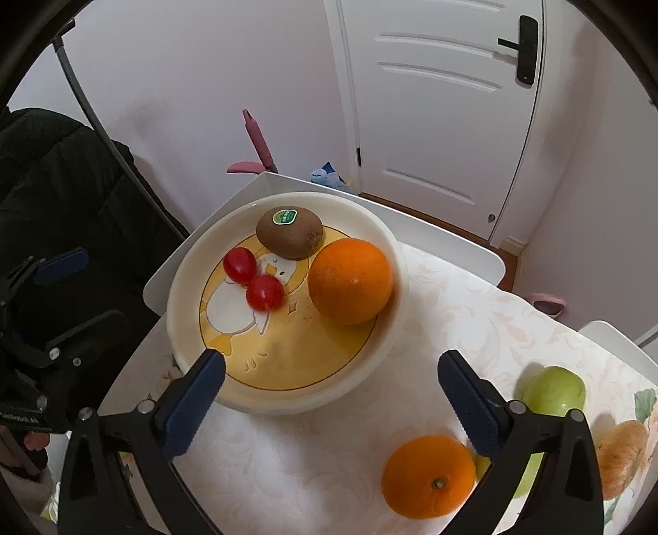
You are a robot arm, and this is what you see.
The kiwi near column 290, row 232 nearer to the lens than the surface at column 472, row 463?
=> No
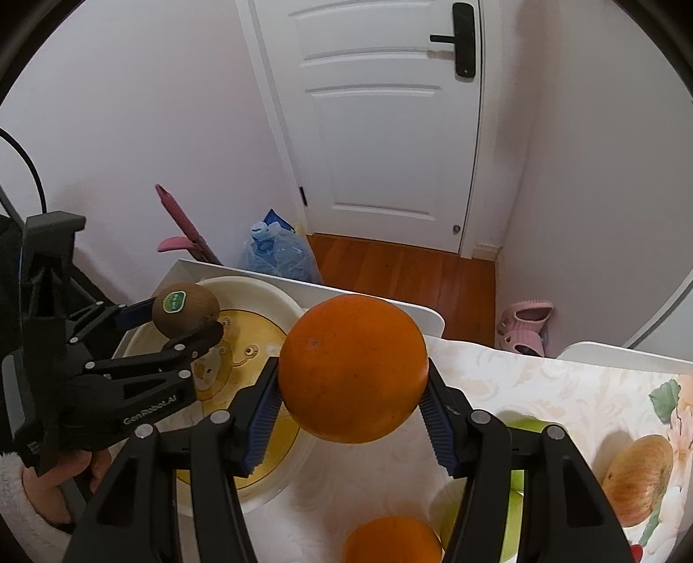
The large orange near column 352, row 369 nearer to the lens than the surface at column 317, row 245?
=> Yes
